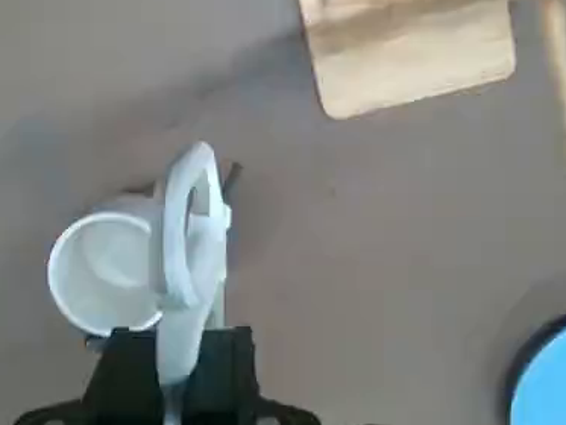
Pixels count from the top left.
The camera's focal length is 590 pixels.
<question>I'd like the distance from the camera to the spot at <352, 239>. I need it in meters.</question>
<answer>about 0.525 m</answer>
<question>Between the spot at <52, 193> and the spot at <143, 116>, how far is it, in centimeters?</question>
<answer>about 10.5 cm</answer>
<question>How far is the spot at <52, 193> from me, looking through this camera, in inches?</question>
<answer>about 19.3 in</answer>
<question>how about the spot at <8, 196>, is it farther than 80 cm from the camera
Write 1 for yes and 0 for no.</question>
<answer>0</answer>
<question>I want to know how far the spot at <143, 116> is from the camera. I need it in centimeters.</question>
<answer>about 48.2 cm</answer>
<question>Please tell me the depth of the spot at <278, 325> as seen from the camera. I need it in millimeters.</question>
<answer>about 540 mm</answer>
